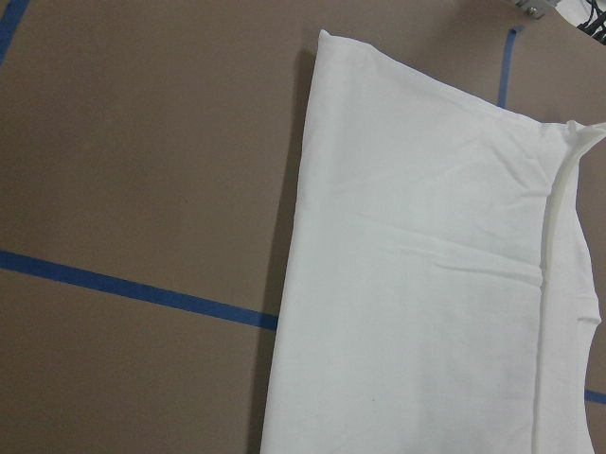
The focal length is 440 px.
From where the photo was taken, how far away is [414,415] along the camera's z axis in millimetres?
339

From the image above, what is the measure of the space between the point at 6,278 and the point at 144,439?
0.410 feet

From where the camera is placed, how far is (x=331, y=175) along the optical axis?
34.4 centimetres

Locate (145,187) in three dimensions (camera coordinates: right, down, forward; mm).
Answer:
(-104, -28, 290)

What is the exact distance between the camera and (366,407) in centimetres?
32.4

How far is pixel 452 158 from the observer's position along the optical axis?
0.395 m

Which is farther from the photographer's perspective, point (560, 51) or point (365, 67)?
point (560, 51)

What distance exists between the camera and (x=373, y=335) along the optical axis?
0.335 m

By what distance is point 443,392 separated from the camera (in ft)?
1.157

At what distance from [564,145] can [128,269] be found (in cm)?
43.1

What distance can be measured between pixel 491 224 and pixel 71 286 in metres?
0.341

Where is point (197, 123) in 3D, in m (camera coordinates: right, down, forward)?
(-0.075, -0.075, 0.311)

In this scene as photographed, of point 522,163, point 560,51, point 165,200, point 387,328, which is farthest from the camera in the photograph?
point 560,51

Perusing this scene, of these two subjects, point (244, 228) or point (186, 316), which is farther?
point (244, 228)

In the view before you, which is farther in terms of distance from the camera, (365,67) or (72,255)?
(365,67)

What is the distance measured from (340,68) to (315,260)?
0.158 metres

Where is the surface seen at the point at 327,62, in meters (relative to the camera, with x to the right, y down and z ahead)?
(0.019, -0.132, 0.349)

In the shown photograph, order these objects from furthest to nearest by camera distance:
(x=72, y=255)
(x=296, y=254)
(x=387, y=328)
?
(x=387, y=328)
(x=296, y=254)
(x=72, y=255)

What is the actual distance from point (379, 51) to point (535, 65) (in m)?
0.198

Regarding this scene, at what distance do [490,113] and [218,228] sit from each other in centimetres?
28.8

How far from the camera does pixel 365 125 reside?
36.5cm

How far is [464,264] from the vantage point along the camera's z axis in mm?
382

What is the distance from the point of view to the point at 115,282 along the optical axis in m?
0.273
